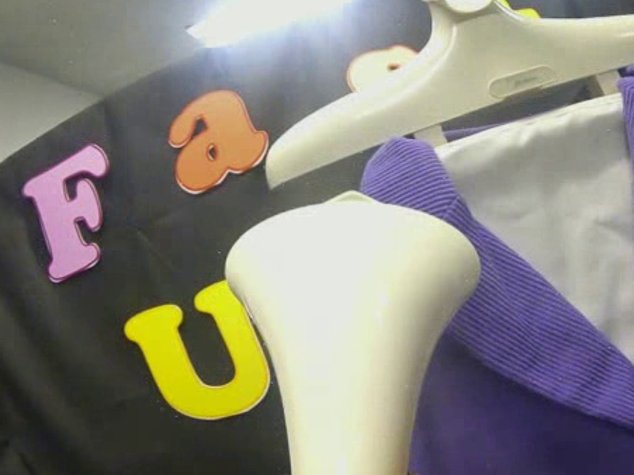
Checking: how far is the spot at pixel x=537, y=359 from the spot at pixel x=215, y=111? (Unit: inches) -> 35.7 in
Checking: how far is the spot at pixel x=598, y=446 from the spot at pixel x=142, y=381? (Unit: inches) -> 35.7 in
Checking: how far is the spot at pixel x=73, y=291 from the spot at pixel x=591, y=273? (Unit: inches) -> 40.0 in
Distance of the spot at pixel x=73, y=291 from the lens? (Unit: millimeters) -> 946 mm
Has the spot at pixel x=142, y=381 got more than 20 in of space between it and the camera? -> Yes
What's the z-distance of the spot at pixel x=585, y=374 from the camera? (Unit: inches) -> 8.3 in
